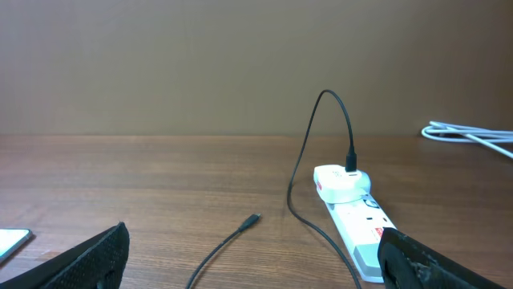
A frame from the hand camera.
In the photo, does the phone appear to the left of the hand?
Yes
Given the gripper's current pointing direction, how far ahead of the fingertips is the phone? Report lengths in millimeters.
190mm more.
